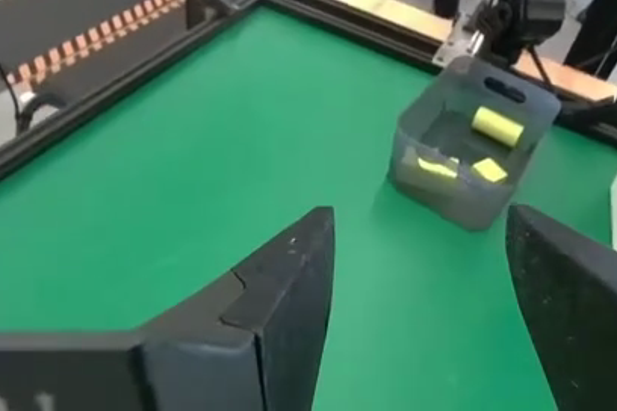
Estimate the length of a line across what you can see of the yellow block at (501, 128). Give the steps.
Real size ≈ 5.9 cm
Edge pixels: (474, 115), (518, 137)
Size in the image = √((518 − 474)² + (137 − 115)²) = 49 px
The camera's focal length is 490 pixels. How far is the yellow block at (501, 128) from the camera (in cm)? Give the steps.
Distance from the camera = focal length × real size ÷ size in the image = 490 × 5.9 ÷ 49 = 59.0 cm
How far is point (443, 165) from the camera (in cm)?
47.5
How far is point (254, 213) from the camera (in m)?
0.47
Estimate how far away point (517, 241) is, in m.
0.10
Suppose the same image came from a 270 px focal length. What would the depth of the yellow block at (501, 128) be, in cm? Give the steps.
Distance from the camera = focal length × real size ÷ size in the image = 270 × 5.9 ÷ 49 = 32.5 cm
